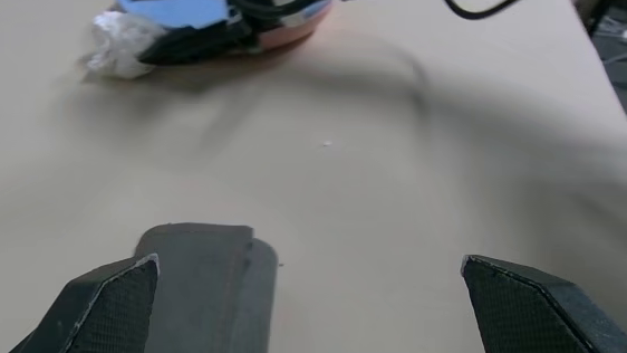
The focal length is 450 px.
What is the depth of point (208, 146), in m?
0.281
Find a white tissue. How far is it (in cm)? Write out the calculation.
Position in the image: (122, 34)
Edges: (119, 77), (131, 15)
Apparent size = √((131 − 119)² + (77 − 15)²) = 63 px
Physical size ≈ 4.8 cm
Depth = focal length × physical size / apparent size = 450 × 4.8 / 63 = 34.3 cm
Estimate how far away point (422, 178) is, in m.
0.259
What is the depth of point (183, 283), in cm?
17.1
